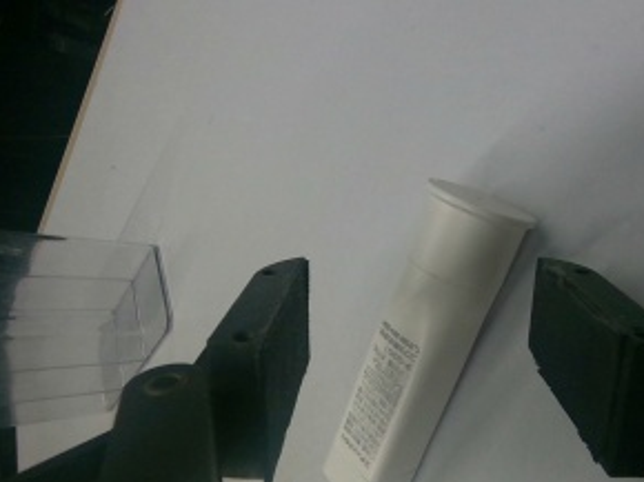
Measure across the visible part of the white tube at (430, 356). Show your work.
True size ≈ 2.7 cm
Opposite edges: (374, 335), (463, 369)
Apparent size = sqrt((463 - 374)^2 + (369 - 335)^2) = 95 px
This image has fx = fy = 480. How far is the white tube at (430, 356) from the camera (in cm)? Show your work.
Depth = focal length * true size / apparent size = 480 * 2.7 / 95 = 13.6 cm
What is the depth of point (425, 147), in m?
0.152
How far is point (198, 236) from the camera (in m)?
0.256
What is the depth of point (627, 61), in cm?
11.2
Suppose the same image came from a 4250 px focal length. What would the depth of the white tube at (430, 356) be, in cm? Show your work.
Depth = focal length * true size / apparent size = 4250 * 2.7 / 95 = 120.8 cm
